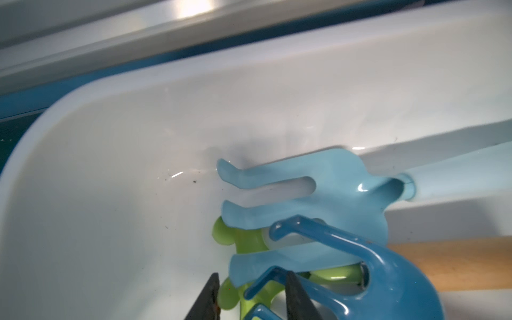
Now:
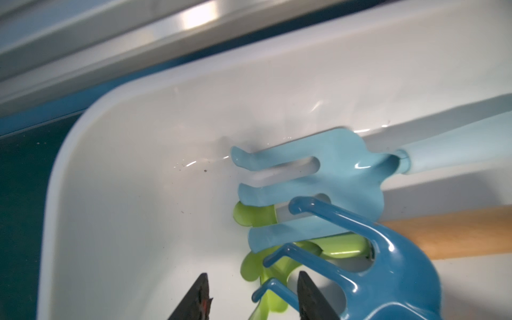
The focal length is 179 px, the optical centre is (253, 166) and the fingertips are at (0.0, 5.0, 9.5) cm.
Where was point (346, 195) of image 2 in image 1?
[344, 220]
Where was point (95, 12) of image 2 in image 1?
out of view
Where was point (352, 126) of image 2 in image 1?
[351, 145]
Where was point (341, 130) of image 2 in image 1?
[338, 150]
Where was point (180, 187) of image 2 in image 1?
[164, 201]
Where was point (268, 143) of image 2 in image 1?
[262, 159]
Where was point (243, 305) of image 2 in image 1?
out of view
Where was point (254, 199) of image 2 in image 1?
[240, 221]
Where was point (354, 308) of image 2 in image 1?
out of view
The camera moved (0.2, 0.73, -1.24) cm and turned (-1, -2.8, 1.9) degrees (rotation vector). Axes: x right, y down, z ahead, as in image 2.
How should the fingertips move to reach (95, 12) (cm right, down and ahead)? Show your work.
In image 1: out of view, so can't triangulate
Estimated depth: about 9.2 cm
Right of the camera: about -8.1 cm
Down from the camera: about -7.4 cm
From the fingertips = (right, down, depth) - fingertips = (-8.1, -7.4, 9.2) - (0.0, 5.0, 9.5) = (-8.1, -12.4, -0.3) cm
Between the fingers? no
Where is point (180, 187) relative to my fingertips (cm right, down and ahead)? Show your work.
In image 1: (164, 201)
Lens distortion: small
With the camera's turn undone = (164, 201) rotated by (1, 2.8, -1.9) degrees = (176, 200)
Disparity in y = 200 - 187 = 13 px
Pixels from centre = 200 - 166 = 34 px
Depth = (focal length * move down - pixels from centre * move ahead) / disparity = (179 * 0.73 - 34 * (-1.24)) / 13 = (130.67 - (-42.16)) / 13 = 172.83 / 13 = 13.3 cm
Right of the camera: about -5.4 cm
Down from the camera: about 1.4 cm
From the fingertips = (right, down, depth) - fingertips = (-5.4, 1.4, 13.3) - (0.0, 5.0, 9.5) = (-5.4, -3.6, 3.8) cm
Between the fingers? no
